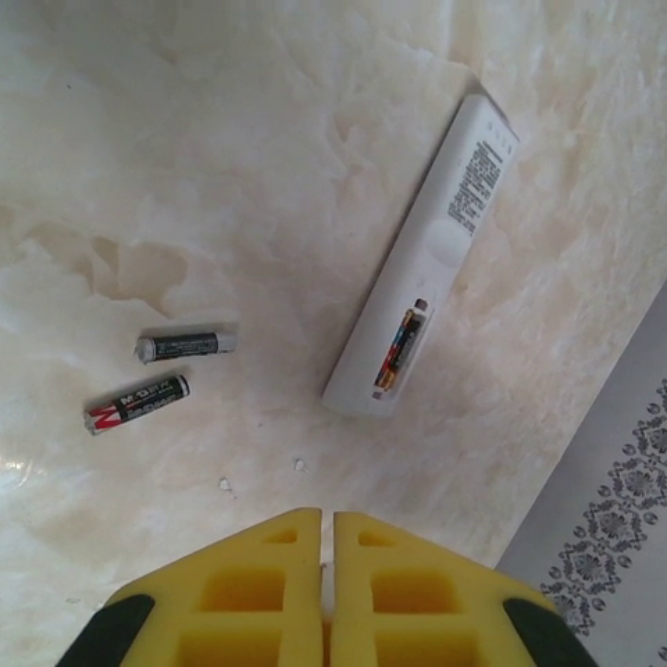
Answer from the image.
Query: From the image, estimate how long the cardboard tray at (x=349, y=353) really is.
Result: This image doesn't seem to have a cardboard tray in it.
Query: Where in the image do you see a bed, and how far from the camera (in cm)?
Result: No bed in view, so I can't say.
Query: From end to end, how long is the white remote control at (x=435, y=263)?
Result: It comes to about 18.0 centimeters.
